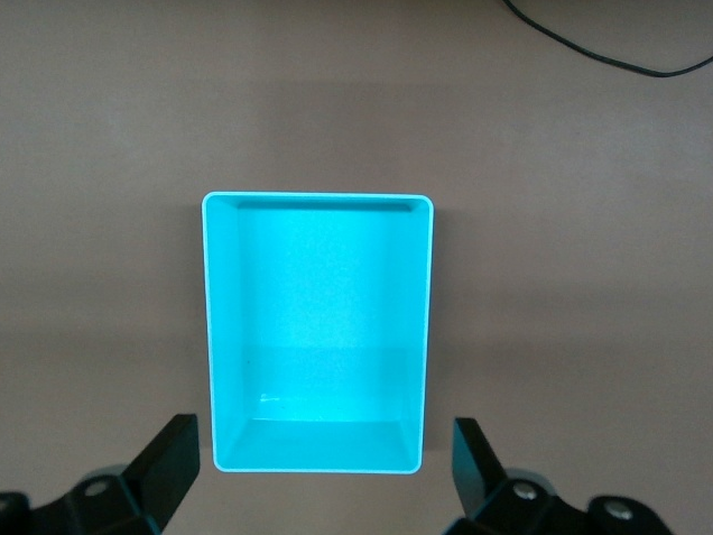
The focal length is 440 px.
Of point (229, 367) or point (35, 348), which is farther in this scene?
point (35, 348)

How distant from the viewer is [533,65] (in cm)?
52.7

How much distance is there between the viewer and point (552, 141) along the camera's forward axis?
54.1 cm

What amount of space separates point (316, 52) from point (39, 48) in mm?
334

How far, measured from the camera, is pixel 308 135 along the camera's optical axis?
538 millimetres

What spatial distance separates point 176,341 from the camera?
22.71 inches

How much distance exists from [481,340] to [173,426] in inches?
19.59

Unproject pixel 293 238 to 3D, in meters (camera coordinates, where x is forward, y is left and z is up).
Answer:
(0.554, 0.081, 0.037)

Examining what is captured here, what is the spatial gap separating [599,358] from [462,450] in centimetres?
54.3

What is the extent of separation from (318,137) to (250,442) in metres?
0.389

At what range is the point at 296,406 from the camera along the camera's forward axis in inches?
23.18

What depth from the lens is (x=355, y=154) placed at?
0.542 meters

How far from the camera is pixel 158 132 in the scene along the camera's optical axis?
0.537m

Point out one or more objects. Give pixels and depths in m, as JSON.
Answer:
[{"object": "turquoise bin", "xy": [422, 323], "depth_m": 0.491}]

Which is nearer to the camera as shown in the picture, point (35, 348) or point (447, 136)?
point (447, 136)

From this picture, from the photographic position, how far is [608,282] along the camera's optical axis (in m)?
0.568

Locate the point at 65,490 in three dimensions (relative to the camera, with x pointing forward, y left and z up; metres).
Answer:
(0.609, 0.412, -0.316)
